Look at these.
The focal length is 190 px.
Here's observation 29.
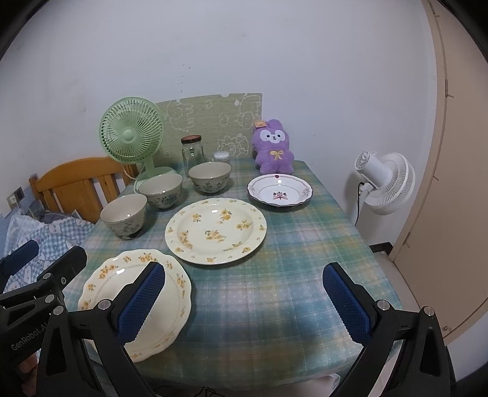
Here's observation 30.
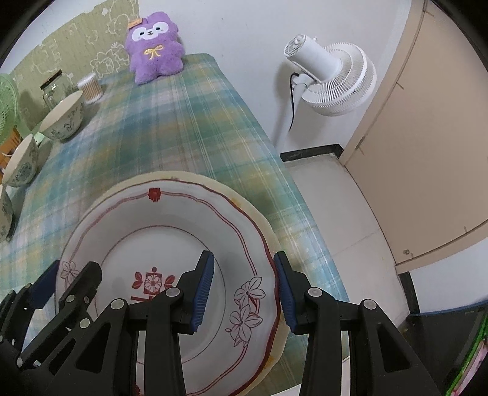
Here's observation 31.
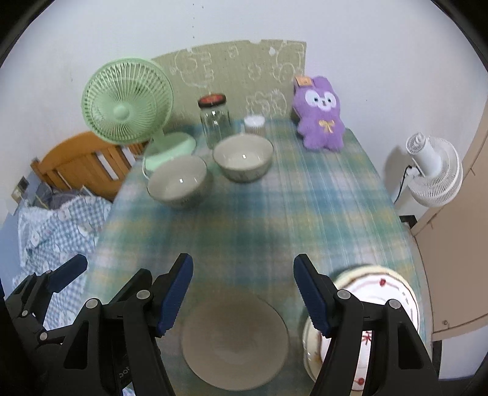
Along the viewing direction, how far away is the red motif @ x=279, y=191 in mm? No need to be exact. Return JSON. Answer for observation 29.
{"result_mm": 548}
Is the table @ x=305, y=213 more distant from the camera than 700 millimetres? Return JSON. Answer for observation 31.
{"result": false}
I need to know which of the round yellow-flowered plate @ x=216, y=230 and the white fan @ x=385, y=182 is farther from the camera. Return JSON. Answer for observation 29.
{"result": "white fan"}
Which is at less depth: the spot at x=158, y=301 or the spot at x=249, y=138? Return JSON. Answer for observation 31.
{"result": "spot at x=158, y=301"}
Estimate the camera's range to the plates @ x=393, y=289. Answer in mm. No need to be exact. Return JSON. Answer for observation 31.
{"result_mm": 200}
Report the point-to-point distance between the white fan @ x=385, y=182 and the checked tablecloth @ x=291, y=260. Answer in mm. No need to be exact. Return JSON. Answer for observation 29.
{"result_mm": 605}
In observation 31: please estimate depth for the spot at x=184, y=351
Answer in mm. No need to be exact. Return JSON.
{"result_mm": 166}
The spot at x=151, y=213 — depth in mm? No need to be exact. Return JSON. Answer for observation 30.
{"result_mm": 144}
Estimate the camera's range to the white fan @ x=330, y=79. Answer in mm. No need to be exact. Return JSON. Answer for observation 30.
{"result_mm": 412}
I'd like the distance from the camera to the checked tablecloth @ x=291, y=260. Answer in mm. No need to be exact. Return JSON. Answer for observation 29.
{"result_mm": 336}
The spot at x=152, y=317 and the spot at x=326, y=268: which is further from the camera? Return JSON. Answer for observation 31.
{"result": "spot at x=326, y=268"}
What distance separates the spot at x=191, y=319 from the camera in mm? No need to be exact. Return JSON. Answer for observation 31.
{"result_mm": 195}
